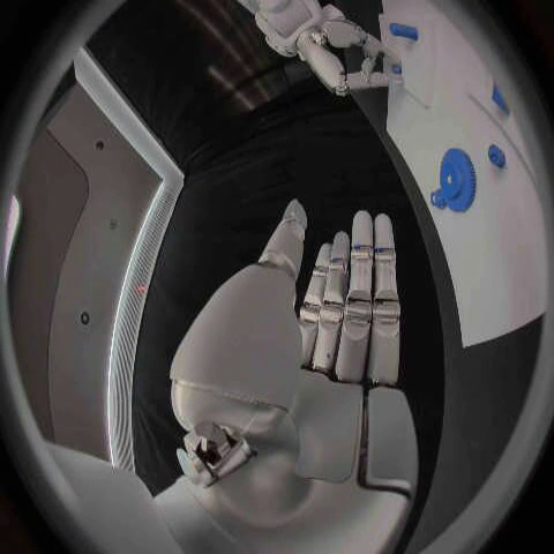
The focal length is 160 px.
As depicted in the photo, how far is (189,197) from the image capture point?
1.283m

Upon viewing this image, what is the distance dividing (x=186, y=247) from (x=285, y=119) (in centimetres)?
116.0

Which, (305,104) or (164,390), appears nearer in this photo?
(164,390)

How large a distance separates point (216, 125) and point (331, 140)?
104.0 cm

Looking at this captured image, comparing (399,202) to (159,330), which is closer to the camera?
(399,202)

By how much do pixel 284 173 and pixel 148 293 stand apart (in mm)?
1386

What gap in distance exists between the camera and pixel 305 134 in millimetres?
925

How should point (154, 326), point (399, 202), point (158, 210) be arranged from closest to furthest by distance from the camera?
point (399, 202) < point (154, 326) < point (158, 210)

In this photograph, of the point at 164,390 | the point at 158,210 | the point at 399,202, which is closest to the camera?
the point at 399,202

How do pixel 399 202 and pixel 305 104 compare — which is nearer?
pixel 399 202

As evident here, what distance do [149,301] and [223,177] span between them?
106.7 cm

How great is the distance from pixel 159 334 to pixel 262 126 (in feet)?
5.194

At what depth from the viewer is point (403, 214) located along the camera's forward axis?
0.529 metres

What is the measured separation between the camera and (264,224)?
0.812 m

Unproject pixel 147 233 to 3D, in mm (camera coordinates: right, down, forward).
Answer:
(-1240, -328, 1145)

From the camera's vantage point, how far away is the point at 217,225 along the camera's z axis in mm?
968

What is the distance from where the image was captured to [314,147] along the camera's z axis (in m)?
0.852

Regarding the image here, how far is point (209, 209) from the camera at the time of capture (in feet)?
3.510

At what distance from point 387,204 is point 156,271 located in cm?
170.5

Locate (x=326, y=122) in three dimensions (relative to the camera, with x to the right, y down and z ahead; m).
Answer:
(0.346, -0.897, 0.889)

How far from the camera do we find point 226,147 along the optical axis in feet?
4.239

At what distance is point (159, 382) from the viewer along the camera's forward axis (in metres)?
0.787

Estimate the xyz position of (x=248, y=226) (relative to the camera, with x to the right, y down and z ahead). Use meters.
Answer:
(-0.168, -0.227, 0.854)
